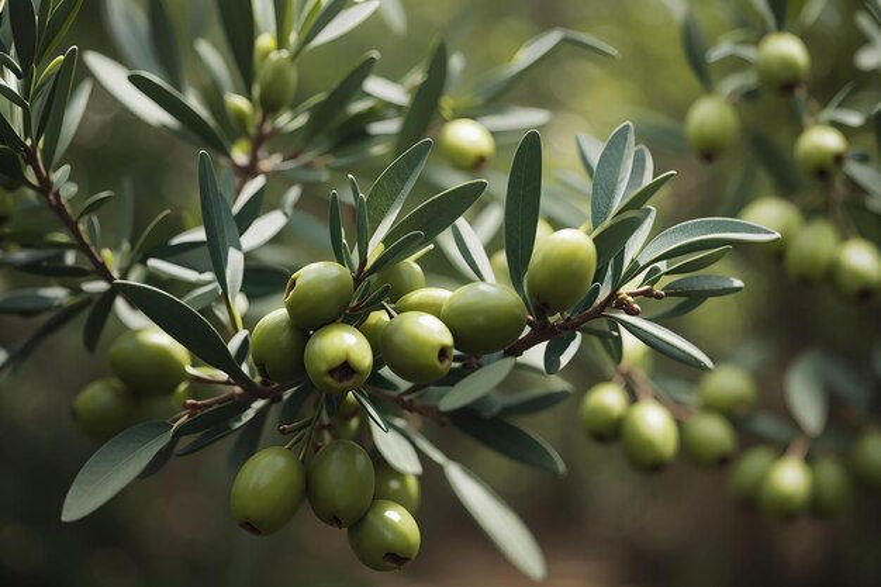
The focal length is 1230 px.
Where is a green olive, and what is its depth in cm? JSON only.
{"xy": [268, 490], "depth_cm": 30.3}
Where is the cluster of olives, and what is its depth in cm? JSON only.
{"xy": [334, 499], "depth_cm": 30.4}
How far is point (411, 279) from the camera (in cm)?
32.0
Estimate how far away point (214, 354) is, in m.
0.309
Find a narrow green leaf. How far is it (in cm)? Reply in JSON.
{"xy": [522, 209], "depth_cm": 31.6}
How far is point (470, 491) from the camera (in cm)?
40.1
